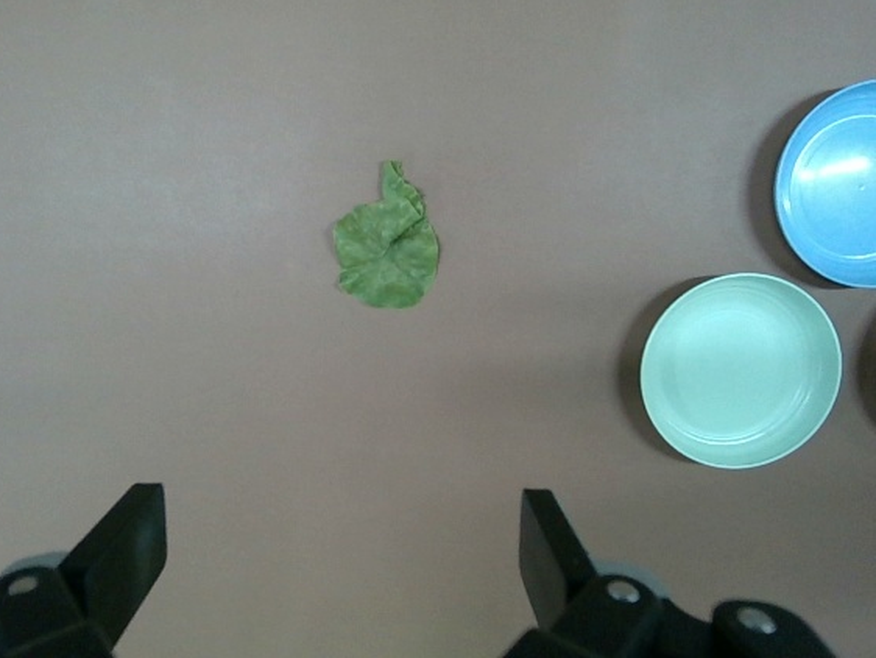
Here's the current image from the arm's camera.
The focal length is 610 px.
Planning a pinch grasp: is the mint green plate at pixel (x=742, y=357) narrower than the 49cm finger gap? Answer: yes
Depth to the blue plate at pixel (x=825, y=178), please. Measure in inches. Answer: Somewhere near 23.4in.
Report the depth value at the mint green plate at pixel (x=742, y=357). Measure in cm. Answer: Approximately 61.2cm.
